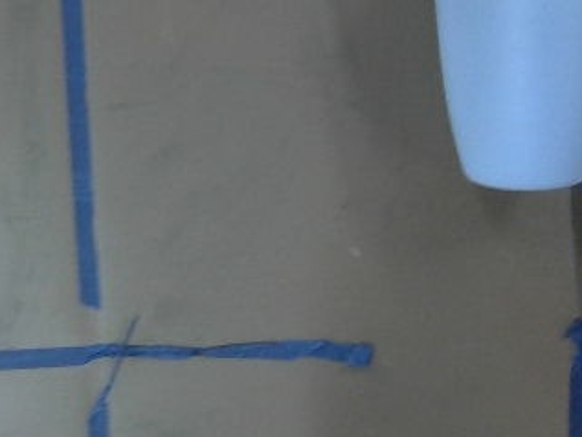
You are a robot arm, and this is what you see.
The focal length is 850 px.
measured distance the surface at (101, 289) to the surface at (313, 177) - 11.5 cm
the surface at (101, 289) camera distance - 40.8 cm
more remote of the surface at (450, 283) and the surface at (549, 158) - the surface at (450, 283)
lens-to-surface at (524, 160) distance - 35.5 cm
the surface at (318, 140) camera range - 40.5 cm
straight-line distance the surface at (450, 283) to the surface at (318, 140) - 9.6 cm
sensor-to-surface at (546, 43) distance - 33.7 cm
